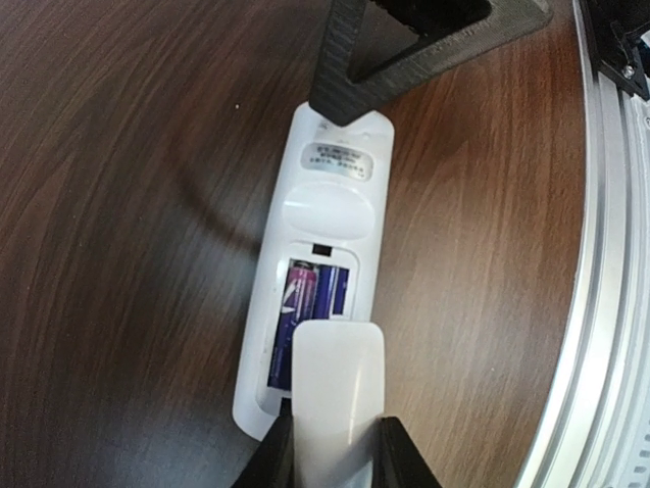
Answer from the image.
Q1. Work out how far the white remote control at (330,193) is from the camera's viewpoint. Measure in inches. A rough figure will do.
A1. 5

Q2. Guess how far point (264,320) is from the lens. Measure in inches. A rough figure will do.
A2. 4

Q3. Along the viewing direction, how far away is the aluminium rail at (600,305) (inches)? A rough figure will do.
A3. 6

